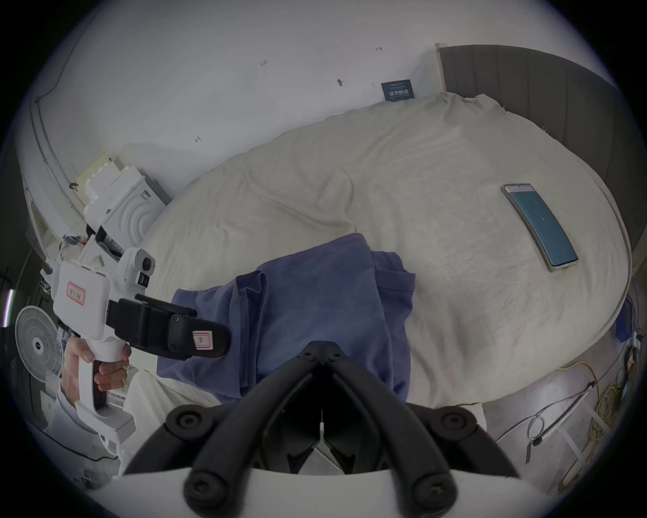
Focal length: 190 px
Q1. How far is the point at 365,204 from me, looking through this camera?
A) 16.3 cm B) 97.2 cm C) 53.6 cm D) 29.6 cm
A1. D)

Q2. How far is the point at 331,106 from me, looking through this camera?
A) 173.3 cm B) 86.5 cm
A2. B)

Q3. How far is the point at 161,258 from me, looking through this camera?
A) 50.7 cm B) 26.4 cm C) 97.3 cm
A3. A)

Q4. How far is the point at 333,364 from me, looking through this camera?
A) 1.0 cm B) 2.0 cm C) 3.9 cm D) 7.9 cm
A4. D)

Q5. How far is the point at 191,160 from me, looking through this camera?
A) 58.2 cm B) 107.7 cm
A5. B)

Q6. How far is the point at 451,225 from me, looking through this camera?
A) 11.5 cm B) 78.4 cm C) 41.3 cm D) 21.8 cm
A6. D)

